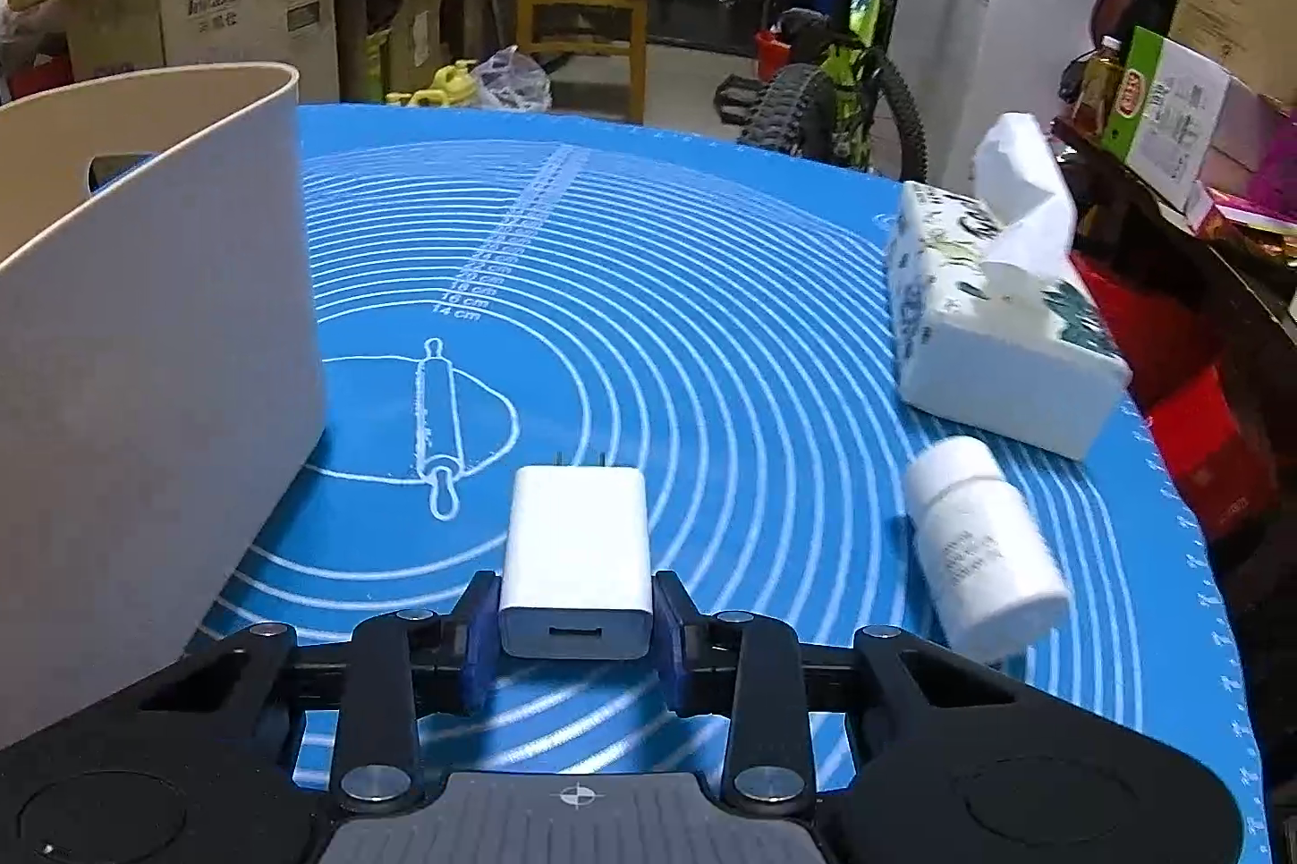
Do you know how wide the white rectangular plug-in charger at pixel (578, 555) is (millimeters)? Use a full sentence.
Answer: The breadth of the white rectangular plug-in charger at pixel (578, 555) is about 29 mm.
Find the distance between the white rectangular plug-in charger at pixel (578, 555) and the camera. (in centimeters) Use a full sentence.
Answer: Measured from the camera, the white rectangular plug-in charger at pixel (578, 555) is 13.4 cm away.
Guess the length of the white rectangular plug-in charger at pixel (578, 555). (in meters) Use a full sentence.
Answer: Tip to tip, the white rectangular plug-in charger at pixel (578, 555) measures about 0.043 m.
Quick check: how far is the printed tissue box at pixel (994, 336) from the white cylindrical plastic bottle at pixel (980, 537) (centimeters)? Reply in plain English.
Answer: Straight-line distance, the printed tissue box at pixel (994, 336) to the white cylindrical plastic bottle at pixel (980, 537): 9.3 cm.
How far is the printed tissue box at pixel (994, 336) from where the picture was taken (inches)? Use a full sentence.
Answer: The printed tissue box at pixel (994, 336) lies at roughly 8.2 in from the camera.
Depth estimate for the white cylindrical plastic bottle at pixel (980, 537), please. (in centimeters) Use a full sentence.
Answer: The z-distance from the camera to the white cylindrical plastic bottle at pixel (980, 537) is 15.4 cm.
